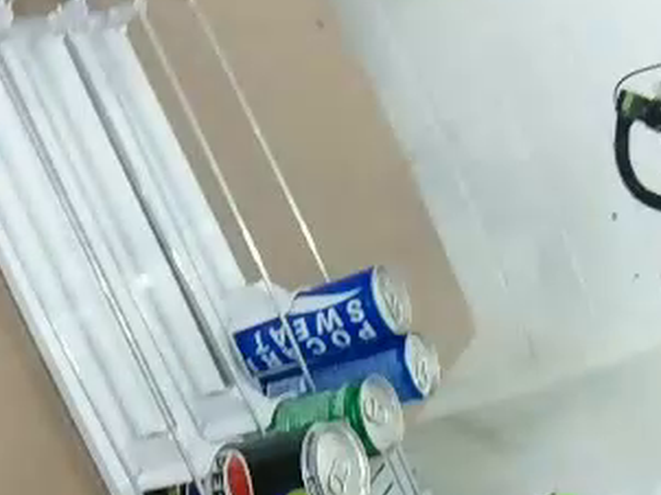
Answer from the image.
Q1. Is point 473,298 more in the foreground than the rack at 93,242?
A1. no

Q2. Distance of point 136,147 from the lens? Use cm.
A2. 58.9 cm

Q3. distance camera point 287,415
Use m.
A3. 0.507 m

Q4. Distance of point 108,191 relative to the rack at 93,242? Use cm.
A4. 4.6 cm

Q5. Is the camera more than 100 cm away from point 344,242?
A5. no

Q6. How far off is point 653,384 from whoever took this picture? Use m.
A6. 1.824 m

